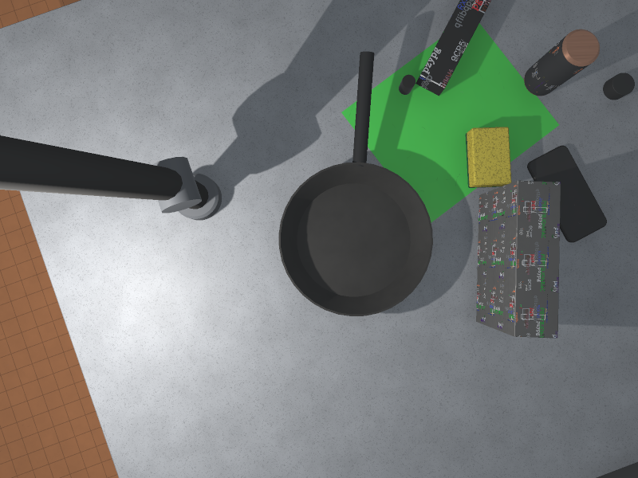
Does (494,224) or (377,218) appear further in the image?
(377,218)

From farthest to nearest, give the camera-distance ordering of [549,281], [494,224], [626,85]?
[626,85] > [494,224] > [549,281]

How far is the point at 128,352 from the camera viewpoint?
794 millimetres

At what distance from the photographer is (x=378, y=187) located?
801 mm

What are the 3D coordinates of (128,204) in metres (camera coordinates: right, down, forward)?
(-0.312, -0.057, 0.804)

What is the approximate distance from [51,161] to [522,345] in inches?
28.35

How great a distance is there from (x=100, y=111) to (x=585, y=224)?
0.818 meters

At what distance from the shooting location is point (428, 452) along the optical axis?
0.792 meters

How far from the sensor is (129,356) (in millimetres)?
794

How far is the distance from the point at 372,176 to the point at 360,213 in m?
0.063

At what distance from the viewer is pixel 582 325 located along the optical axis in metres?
0.801

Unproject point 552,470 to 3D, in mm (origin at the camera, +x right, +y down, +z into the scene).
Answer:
(377, 375, 792)

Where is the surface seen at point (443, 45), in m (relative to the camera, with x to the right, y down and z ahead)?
(0.197, -0.309, 0.779)

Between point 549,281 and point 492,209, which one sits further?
point 492,209

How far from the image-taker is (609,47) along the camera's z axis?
82.0 cm

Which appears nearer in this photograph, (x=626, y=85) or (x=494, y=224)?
(x=494, y=224)

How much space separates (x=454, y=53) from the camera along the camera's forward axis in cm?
77.9

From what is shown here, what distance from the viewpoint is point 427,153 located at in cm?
81.0

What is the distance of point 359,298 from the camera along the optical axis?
2.598 feet

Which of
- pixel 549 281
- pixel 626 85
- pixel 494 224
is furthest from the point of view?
pixel 626 85

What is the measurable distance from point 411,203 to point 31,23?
2.284 ft

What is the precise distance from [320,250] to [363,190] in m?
0.121

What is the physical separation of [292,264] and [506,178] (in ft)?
1.196
